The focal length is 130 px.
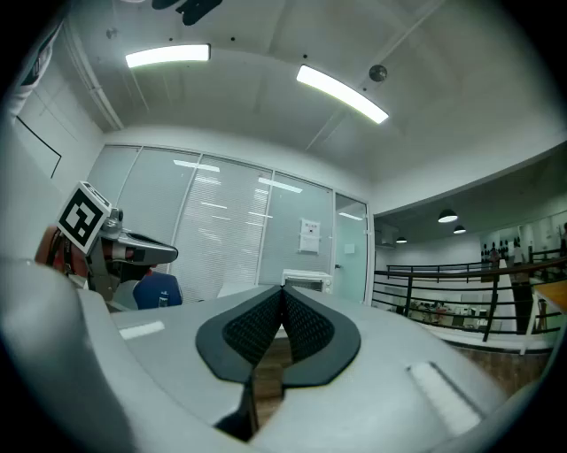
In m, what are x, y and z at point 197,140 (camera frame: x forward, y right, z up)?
(1.619, -1.311, 1.230)

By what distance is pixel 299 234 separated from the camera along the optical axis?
1856 mm

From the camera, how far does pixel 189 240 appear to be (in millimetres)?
1391

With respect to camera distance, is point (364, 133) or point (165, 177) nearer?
point (165, 177)

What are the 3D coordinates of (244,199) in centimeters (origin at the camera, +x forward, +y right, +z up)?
(170.4, -52.5, 29.0)

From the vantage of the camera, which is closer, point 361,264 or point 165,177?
point 165,177

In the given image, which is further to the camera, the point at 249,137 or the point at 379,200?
the point at 379,200

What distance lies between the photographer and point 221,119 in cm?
179.2

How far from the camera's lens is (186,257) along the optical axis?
134.1 centimetres

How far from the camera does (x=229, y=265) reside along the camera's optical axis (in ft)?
4.863

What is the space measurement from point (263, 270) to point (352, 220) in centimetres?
178.0

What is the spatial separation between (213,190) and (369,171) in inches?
126.65

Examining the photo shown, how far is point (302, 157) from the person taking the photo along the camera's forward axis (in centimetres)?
213.4

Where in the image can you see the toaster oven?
(306, 281)

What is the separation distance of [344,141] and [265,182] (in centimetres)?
198.4

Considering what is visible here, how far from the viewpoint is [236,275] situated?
1483 millimetres

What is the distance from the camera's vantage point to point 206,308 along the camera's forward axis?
68 millimetres

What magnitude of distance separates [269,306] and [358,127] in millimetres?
3037
